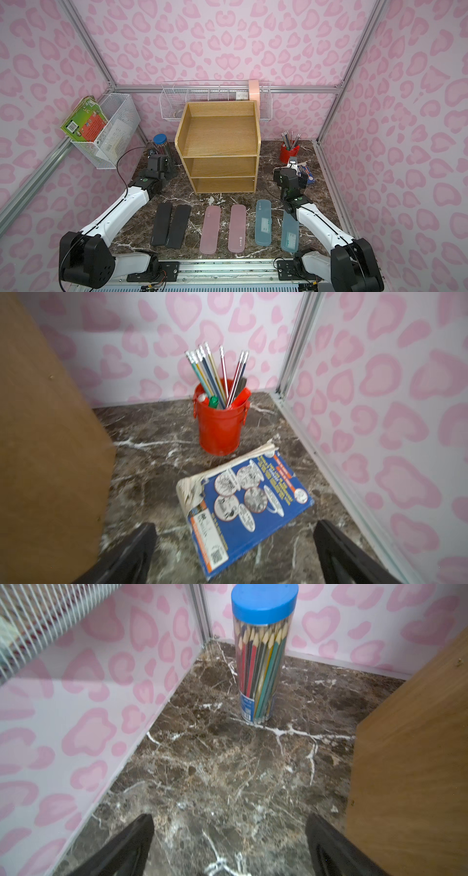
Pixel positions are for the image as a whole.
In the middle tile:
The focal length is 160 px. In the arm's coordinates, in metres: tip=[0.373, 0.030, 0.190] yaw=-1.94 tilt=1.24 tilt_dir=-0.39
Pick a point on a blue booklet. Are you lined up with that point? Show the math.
Blue booklet: at (251, 507)
Spot straight below the gripper: (227, 576)
Gap right in the picture: about 0.033 m
Gap up in the picture: about 0.078 m
Picture right, in the arm's axes = (cos(yaw), sin(yaw)) = (cos(-1.94), sin(-1.94)) = (-0.361, -0.933)
Picture up, in the arm's axes = (-sin(yaw), cos(yaw)) = (0.933, -0.361)
Move = gap right * picture right + gap up * picture up = 0.033 * (-0.361, -0.933) + 0.078 * (0.933, -0.361) = (0.061, -0.059) m
New position = tip + move = (0.373, 0.030) + (0.061, -0.059) = (0.434, -0.029) m
Distance to move = sqrt(0.061^2 + (-0.059)^2) = 0.085 m
Lined up (within 0.02 m)? 0.085 >= 0.02, so no
